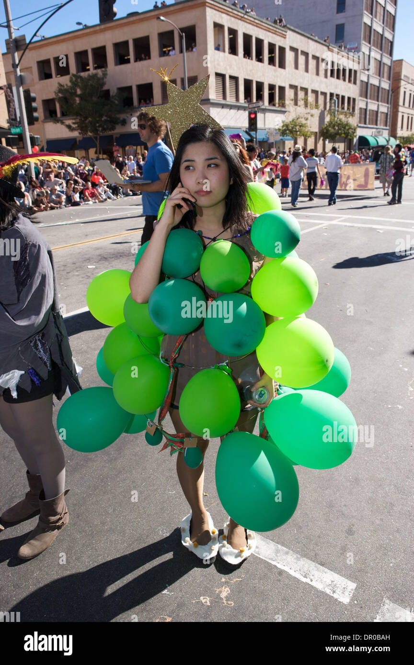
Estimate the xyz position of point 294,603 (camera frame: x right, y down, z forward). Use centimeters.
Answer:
(39, 119, 186)

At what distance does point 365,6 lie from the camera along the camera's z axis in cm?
5056

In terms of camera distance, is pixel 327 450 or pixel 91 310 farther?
pixel 91 310

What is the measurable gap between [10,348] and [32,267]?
0.40 metres

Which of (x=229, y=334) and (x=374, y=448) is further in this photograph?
(x=374, y=448)

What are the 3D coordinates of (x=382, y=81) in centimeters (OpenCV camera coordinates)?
(2530, -3620, 6112)

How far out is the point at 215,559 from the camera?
211 centimetres

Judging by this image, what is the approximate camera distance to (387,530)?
7.30 feet

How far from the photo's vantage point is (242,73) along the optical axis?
3550cm

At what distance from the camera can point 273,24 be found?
3797 centimetres

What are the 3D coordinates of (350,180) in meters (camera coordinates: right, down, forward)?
(6.38, -6.78, 18.92)

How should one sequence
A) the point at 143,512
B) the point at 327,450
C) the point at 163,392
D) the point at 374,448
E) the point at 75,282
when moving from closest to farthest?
the point at 327,450
the point at 163,392
the point at 143,512
the point at 374,448
the point at 75,282

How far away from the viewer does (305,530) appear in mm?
2266

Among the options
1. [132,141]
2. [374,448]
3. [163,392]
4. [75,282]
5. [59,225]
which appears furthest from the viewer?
[132,141]

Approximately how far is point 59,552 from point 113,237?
891cm

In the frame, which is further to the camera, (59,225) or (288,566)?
(59,225)

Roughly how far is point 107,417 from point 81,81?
41774 mm

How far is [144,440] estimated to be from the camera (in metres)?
3.11

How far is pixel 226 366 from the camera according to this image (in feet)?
5.81

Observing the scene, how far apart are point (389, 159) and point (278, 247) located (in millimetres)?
17340

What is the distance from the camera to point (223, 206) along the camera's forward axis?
6.13ft

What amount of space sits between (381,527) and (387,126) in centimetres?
7560

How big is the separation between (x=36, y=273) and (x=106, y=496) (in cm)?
140
